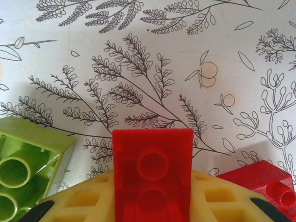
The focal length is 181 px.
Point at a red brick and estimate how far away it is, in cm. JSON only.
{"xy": [152, 162], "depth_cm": 6.8}
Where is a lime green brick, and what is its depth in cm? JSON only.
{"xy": [25, 162], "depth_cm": 7.1}
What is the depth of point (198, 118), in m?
0.099
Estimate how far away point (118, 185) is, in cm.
6.8
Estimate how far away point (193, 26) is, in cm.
9.2
